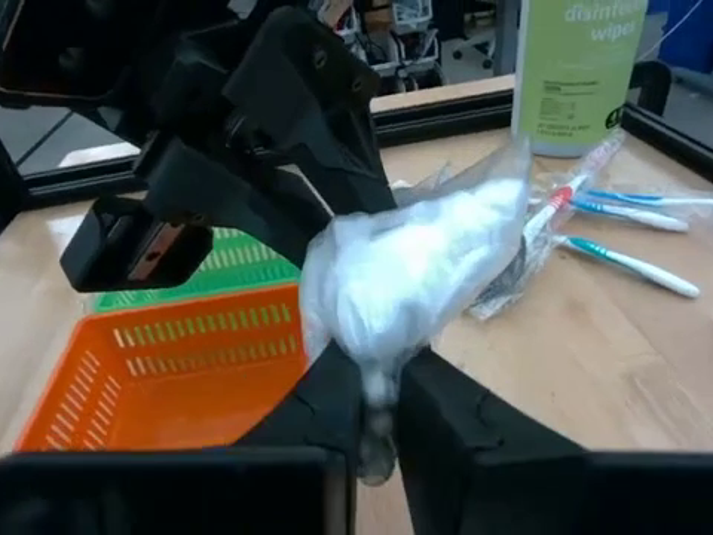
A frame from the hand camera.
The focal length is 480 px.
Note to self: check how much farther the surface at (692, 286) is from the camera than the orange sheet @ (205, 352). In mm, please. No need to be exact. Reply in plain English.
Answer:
I don't see any orange sheet in this image.
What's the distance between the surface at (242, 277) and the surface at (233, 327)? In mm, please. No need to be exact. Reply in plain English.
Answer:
96 mm
